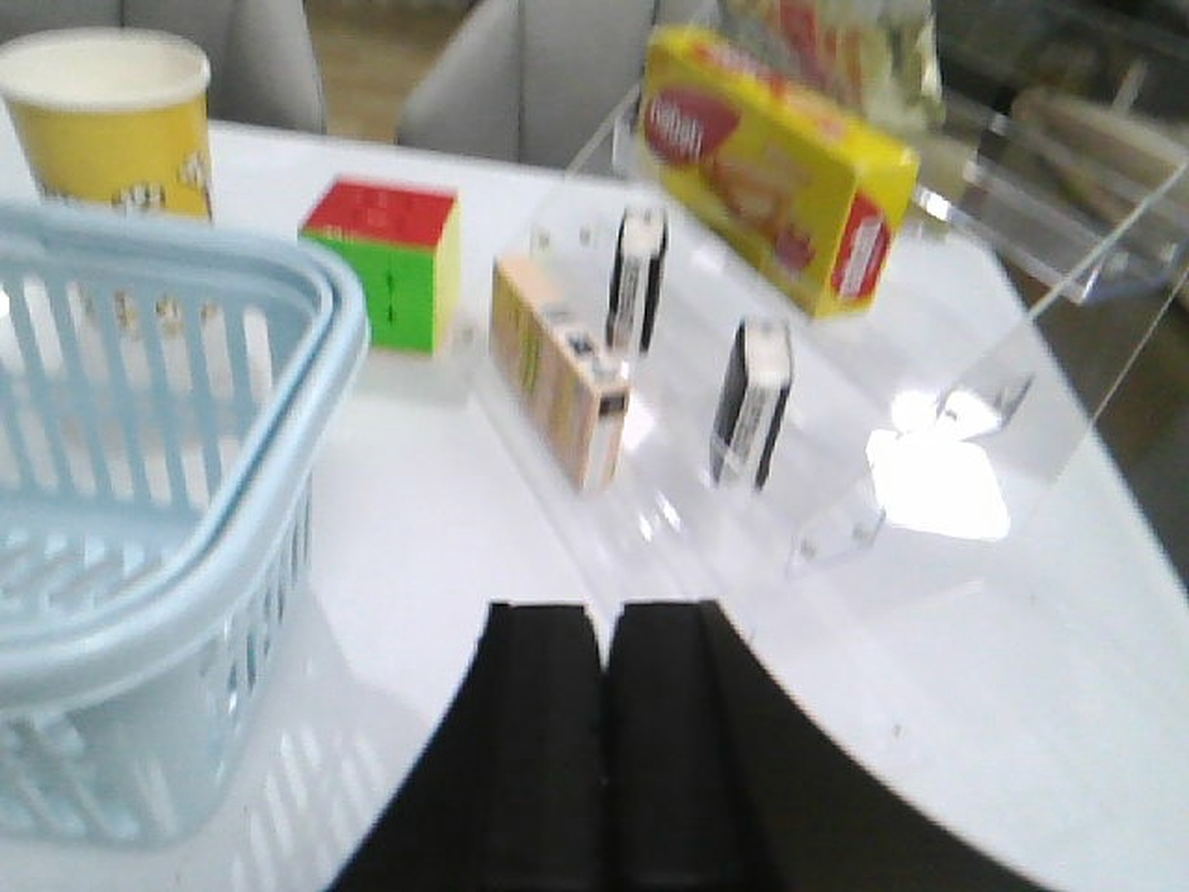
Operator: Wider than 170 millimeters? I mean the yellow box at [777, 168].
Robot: Nope
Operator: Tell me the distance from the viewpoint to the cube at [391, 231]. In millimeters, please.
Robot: About 588 millimeters from the camera.
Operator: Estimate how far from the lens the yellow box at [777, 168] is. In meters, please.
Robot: 0.46 meters from the camera.
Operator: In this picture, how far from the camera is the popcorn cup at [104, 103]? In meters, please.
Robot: The popcorn cup at [104, 103] sits about 0.50 meters away.
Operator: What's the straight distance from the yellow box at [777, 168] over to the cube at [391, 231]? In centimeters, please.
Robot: Close to 26 centimeters.
